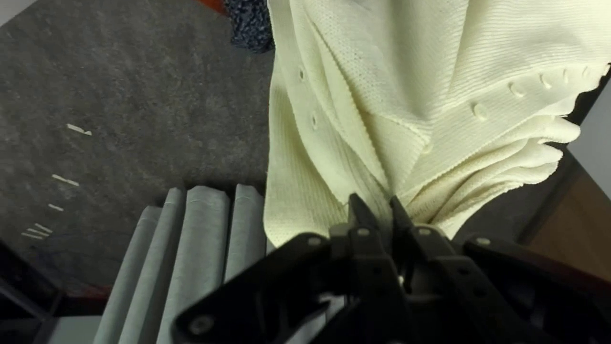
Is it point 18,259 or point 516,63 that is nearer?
point 516,63

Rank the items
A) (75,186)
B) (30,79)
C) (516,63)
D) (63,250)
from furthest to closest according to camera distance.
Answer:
(63,250) → (75,186) → (30,79) → (516,63)

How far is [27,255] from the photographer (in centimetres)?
238.5

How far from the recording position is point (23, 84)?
4.694ft

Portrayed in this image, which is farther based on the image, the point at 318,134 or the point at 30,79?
the point at 30,79

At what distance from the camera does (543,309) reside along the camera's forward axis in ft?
0.337

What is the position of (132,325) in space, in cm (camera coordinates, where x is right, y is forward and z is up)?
(-64.6, 130.6, -57.2)

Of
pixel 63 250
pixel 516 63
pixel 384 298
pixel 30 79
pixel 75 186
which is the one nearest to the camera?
pixel 384 298

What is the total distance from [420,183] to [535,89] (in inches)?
2.95

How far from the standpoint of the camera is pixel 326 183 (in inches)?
7.50

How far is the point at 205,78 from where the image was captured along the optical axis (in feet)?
4.744

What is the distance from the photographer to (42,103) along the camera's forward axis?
4.913 feet

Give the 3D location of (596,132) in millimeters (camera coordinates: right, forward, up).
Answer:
(1291, 1562, 179)

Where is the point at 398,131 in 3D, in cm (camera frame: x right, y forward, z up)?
(4.5, 17.2, 2.0)

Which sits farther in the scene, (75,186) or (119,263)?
(119,263)

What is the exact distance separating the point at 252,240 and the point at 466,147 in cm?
149.9

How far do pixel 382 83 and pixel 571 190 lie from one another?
213.6cm

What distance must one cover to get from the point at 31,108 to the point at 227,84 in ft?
2.832

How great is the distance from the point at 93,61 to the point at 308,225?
1510 mm

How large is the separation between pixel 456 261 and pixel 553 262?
0.034 metres

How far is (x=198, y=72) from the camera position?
4.677 feet

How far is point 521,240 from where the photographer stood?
228.1 centimetres

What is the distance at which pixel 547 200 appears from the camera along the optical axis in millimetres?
1996
